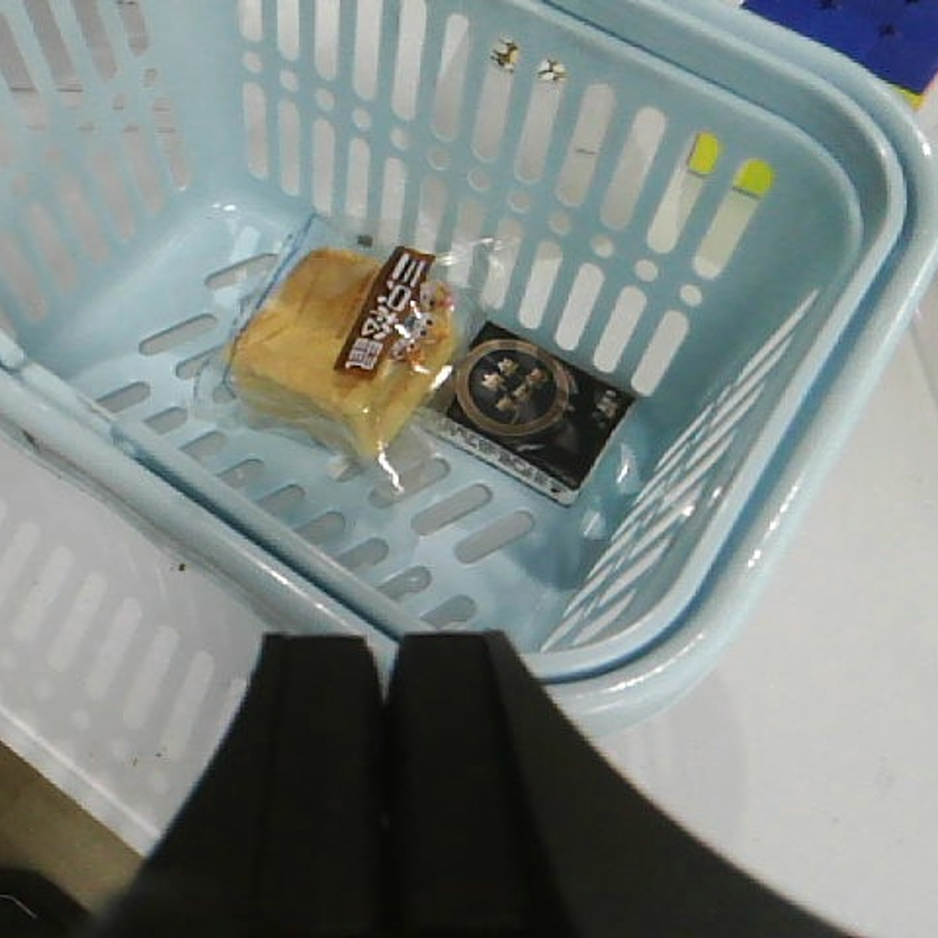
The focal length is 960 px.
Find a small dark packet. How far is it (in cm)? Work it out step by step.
Pixel: (514, 405)
Edge pixels: (497, 465), (556, 359)
Size in the image = √((556 - 497)² + (465 - 359)²) = 121 px
Actual size ≈ 5.4 cm
Distance from the camera = focal length · actual size / size in the image = 960 · 5.4 / 121 = 42.8 cm
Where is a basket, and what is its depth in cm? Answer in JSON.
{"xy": [36, 190], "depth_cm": 38.7}
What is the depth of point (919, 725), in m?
0.38
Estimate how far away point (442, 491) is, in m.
0.41
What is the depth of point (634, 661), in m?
0.20
